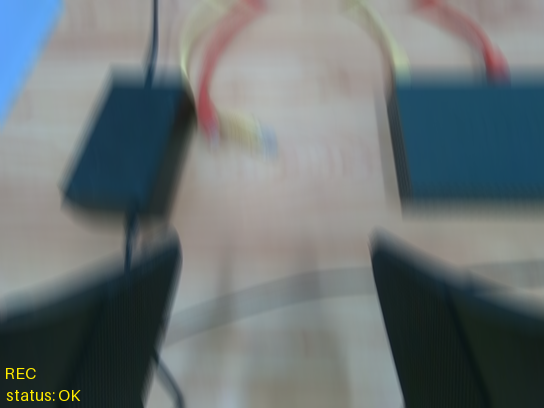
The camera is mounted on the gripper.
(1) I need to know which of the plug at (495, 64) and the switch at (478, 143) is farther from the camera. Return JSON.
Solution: {"result": "plug"}
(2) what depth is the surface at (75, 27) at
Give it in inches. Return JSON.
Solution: {"result_in": 13.1}
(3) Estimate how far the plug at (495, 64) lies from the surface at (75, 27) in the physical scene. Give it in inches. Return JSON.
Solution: {"result_in": 15.1}
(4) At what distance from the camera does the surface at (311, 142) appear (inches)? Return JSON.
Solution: {"result_in": 10.0}
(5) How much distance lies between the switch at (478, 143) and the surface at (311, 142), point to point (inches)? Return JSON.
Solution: {"result_in": 4.4}
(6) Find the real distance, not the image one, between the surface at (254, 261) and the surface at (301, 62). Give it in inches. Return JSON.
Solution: {"result_in": 7.3}
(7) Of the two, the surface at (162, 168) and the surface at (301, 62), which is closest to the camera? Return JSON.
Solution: {"result": "surface at (162, 168)"}
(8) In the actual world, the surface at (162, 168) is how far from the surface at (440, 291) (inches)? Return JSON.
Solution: {"result_in": 7.1}
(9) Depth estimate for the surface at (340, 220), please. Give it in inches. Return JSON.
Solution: {"result_in": 8.8}
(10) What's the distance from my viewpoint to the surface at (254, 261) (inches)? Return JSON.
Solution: {"result_in": 8.5}
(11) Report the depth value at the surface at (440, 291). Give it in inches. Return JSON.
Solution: {"result_in": 3.6}
